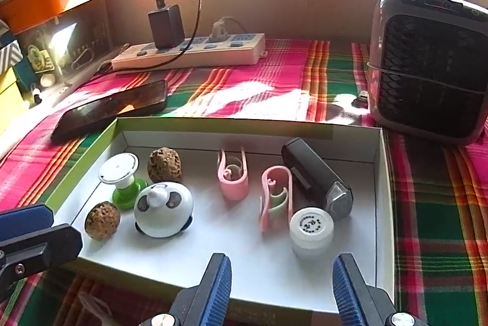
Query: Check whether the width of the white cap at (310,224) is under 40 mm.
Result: Yep.
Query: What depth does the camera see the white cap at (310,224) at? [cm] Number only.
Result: 18.5
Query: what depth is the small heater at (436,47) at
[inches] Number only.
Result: 8.1
